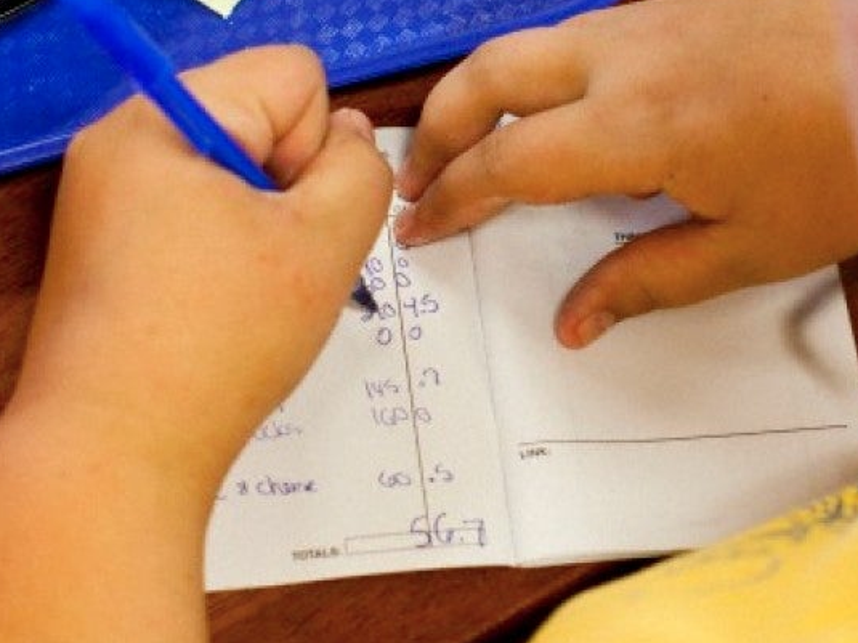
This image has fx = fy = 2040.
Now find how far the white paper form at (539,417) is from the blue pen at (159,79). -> approx 6.5 inches
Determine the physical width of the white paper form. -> I'd estimate 7.8 inches.
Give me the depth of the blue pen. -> The camera is 22.1 inches from the blue pen.
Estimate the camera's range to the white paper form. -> Approximately 25.3 inches.
